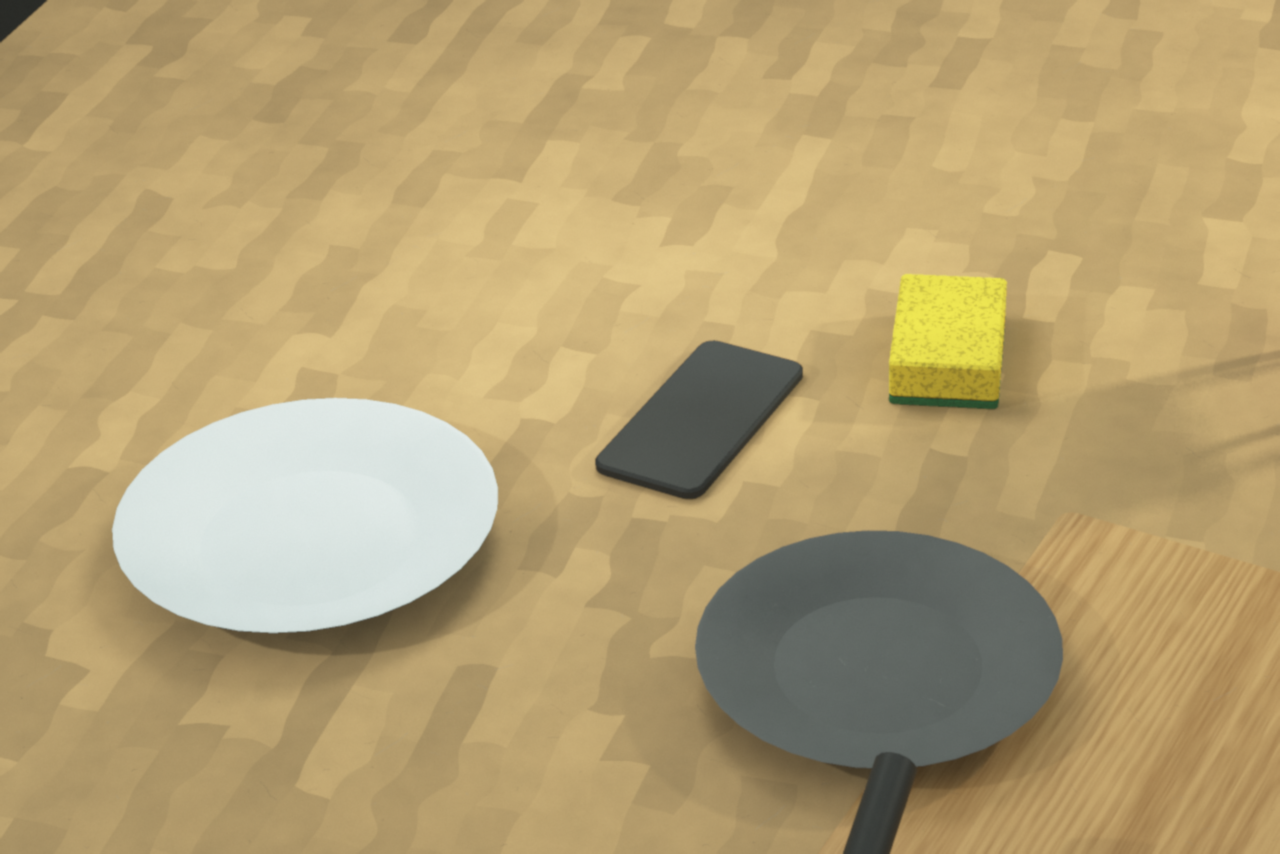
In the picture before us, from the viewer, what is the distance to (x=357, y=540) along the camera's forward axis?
5.099ft

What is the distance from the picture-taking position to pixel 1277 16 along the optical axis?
2.058 meters

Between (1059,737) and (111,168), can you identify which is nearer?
(1059,737)

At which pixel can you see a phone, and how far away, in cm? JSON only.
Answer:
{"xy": [699, 419], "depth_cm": 163.2}

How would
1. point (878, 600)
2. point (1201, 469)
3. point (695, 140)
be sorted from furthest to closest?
1. point (695, 140)
2. point (1201, 469)
3. point (878, 600)

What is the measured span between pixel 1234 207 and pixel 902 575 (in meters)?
0.488

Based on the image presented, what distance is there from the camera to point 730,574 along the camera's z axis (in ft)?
4.981

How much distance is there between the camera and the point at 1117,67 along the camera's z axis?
2.001m

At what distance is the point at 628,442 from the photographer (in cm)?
161.6

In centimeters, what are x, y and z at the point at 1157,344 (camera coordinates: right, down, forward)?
(33.6, -5.4, 169.2)

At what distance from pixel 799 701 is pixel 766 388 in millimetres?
295

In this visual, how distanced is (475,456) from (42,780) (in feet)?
1.098

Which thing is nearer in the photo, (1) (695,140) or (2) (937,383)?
(2) (937,383)

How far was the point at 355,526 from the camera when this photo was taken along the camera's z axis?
1566mm

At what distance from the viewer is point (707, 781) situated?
1.377 meters

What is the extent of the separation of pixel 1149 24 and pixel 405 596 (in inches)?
34.97

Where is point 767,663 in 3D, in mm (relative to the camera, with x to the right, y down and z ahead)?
(71, 131, 1443)

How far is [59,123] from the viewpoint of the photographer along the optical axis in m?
2.005
